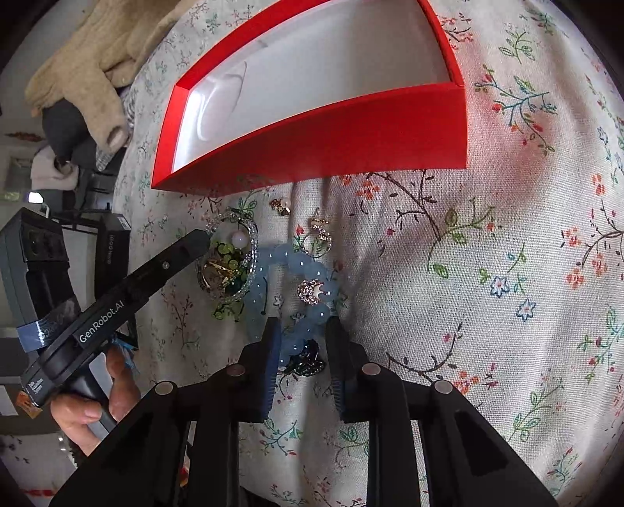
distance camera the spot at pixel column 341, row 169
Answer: Looks like 107 millimetres.
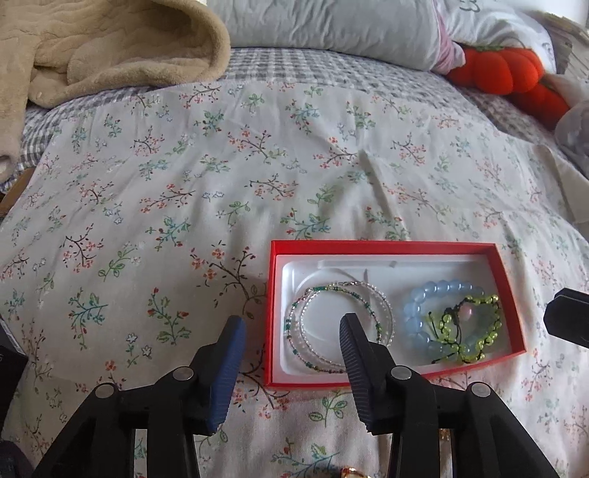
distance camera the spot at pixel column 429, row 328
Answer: Looks like 160 millimetres.
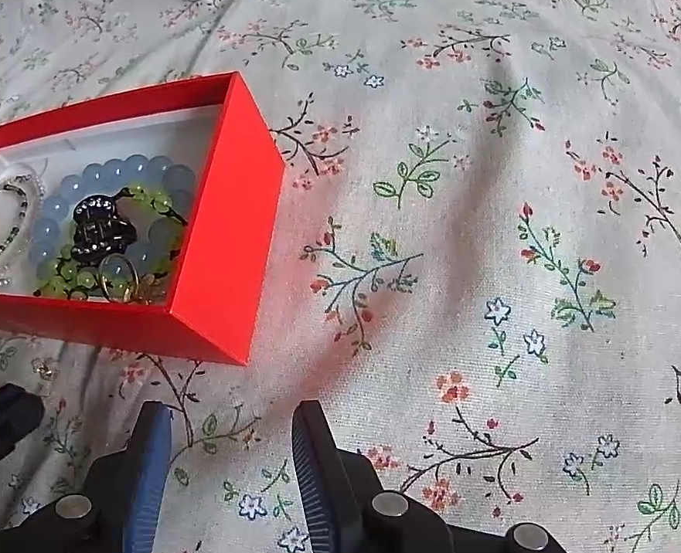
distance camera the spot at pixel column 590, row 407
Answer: Looks like 146 millimetres.
